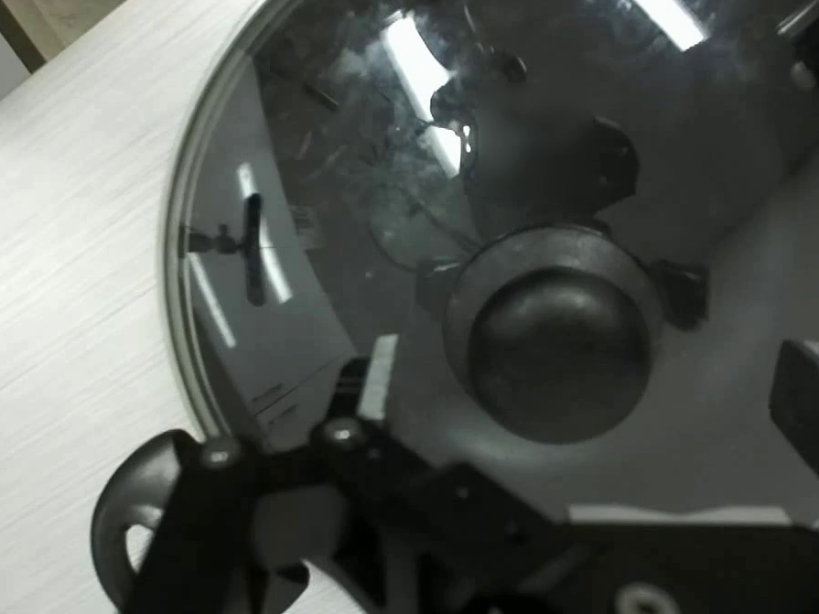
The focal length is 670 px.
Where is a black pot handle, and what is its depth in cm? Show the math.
Location: (133, 500)
Opposite edges: (97, 578), (170, 431)
Span in pixels = √((170 - 97)² + (578 - 431)²) = 164 px
Physical span ≈ 5.8 cm
Distance = focal length × physical span / span in pixels = 670 × 5.8 / 164 = 23.7 cm
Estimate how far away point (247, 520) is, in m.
0.093
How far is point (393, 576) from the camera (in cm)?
9.9
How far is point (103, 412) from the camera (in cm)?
35.2
